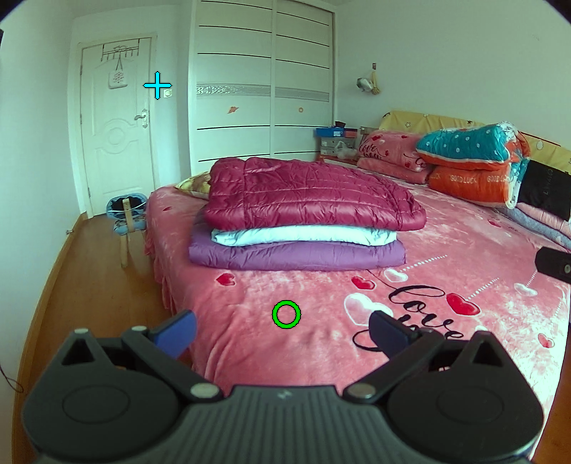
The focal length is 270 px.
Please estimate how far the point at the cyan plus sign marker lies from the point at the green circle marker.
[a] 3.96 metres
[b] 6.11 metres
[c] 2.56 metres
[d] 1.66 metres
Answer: [c] 2.56 metres
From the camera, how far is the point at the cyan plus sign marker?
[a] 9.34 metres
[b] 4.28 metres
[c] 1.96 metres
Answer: [c] 1.96 metres
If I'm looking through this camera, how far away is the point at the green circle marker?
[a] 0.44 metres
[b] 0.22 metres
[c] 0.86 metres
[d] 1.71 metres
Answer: [a] 0.44 metres
